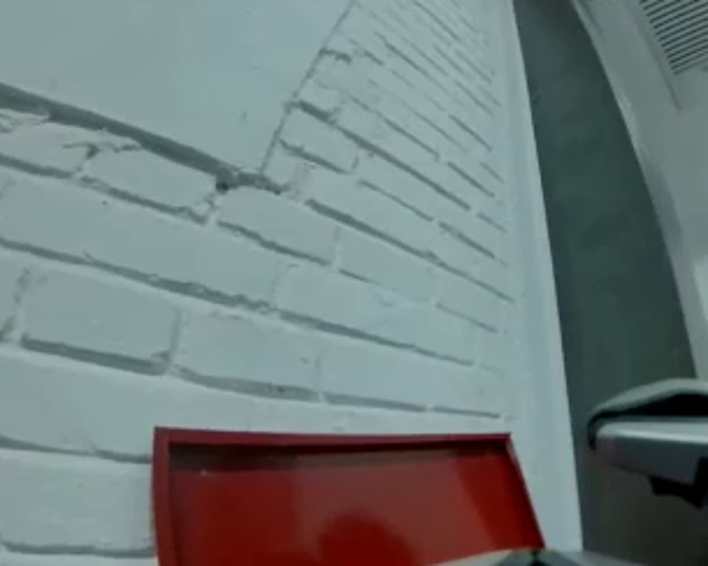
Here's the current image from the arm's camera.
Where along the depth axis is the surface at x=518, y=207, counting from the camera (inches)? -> Approximately 25.1 inches.
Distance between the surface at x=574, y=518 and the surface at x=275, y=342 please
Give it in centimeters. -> I'd say 45.4 centimeters.
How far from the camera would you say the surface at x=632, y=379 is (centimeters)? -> 36.0 centimeters.
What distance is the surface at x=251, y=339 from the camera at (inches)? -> That's 12.4 inches.
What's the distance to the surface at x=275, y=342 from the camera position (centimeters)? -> The depth is 32.2 centimeters.
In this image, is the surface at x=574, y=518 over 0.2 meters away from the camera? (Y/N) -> Y
